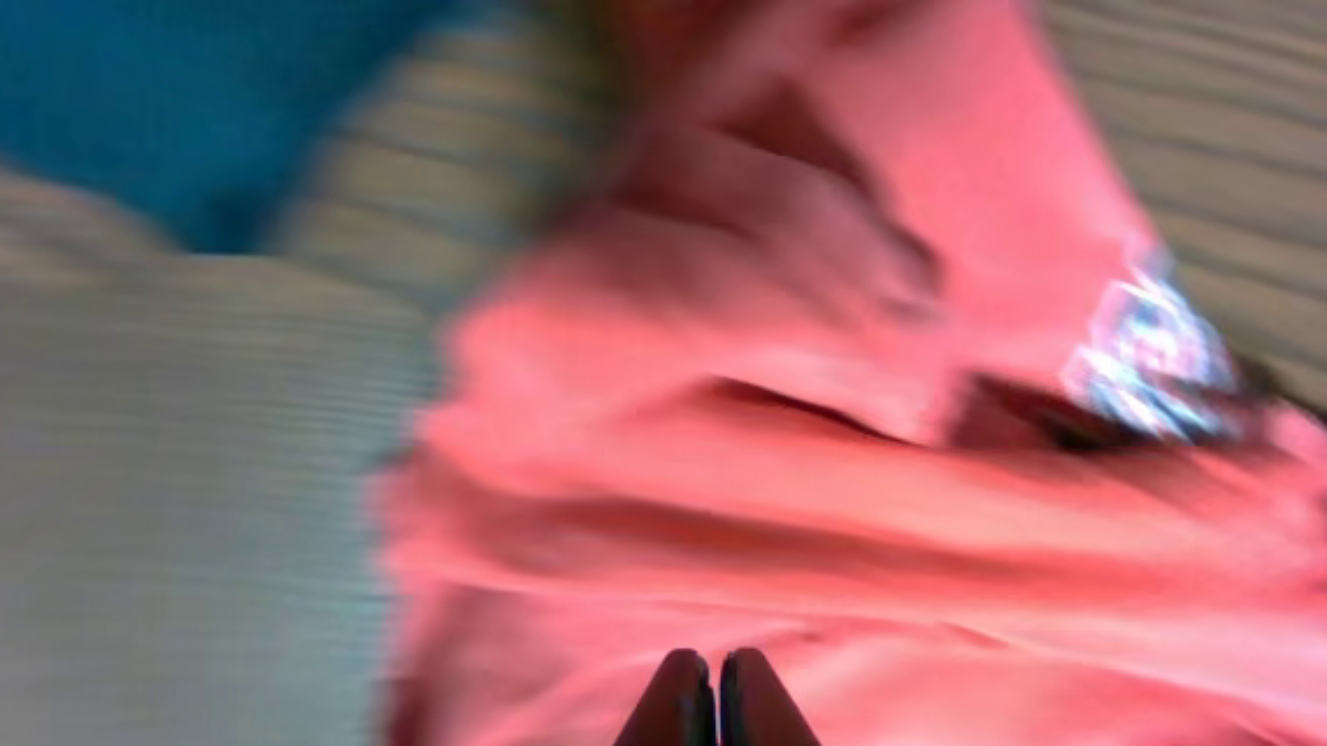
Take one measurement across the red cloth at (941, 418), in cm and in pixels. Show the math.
True span ≈ 24.5 cm
Endpoints: (419, 418), (1309, 418)
Apparent span = 1309 - 419 = 890 px
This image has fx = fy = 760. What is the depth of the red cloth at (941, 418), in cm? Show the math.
Depth = focal length × true span / apparent span = 760 × 24.5 / 890 = 20.9 cm
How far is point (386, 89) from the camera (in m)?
0.169
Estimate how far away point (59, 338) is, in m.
0.174
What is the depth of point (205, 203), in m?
0.170
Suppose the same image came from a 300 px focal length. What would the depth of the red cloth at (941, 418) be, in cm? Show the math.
Depth = focal length × true span / apparent span = 300 × 24.5 / 890 = 8.3 cm
